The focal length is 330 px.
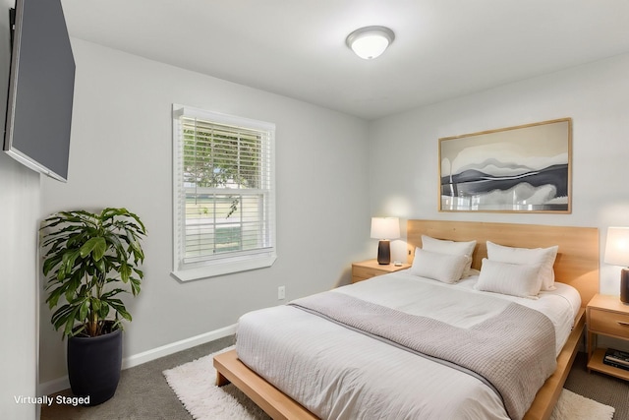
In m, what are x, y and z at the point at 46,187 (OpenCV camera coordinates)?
(-1.83, -0.15, 2.21)

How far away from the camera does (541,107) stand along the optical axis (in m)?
3.05

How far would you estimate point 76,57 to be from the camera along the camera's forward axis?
2324mm

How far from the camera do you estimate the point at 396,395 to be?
1.36m

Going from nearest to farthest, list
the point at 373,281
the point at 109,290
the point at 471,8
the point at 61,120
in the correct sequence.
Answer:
1. the point at 61,120
2. the point at 471,8
3. the point at 109,290
4. the point at 373,281

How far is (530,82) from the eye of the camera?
3104mm

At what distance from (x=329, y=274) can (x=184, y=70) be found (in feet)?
8.92

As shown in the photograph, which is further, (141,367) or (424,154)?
(424,154)

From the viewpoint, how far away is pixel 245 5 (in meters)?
1.96

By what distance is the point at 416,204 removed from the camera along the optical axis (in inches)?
159

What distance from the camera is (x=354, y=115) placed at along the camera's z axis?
4328 mm

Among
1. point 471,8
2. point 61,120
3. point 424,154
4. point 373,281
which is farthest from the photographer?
point 424,154

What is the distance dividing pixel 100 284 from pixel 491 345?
2.43 metres

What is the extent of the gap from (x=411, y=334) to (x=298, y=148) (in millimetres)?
2449

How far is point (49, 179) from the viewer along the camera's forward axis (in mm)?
2232

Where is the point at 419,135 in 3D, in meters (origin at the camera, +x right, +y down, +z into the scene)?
(1.29, -0.92, 3.99)

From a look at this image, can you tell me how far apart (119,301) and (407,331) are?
6.22 feet

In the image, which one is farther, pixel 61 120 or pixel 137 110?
pixel 137 110

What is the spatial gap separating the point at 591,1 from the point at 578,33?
1.40 feet

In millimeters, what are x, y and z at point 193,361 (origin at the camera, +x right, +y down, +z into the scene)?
(-985, 1228, 2637)

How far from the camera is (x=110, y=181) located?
2.48 metres

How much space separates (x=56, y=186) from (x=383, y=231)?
3161 millimetres
